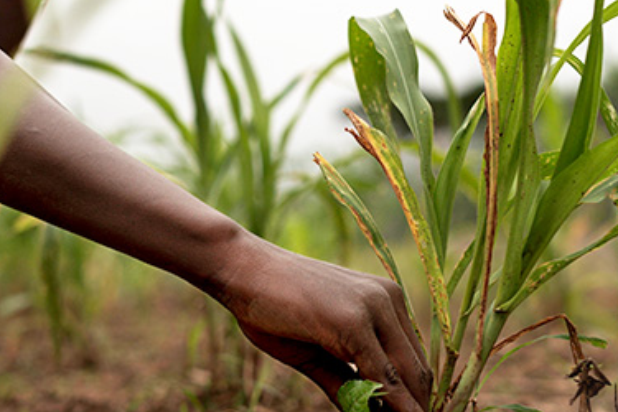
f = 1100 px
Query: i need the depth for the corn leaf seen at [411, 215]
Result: 680mm
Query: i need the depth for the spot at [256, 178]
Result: 1155mm
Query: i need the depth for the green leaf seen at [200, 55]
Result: 1110mm
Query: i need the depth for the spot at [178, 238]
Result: 608mm
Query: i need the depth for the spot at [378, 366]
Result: 629mm
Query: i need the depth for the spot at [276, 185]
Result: 1146mm
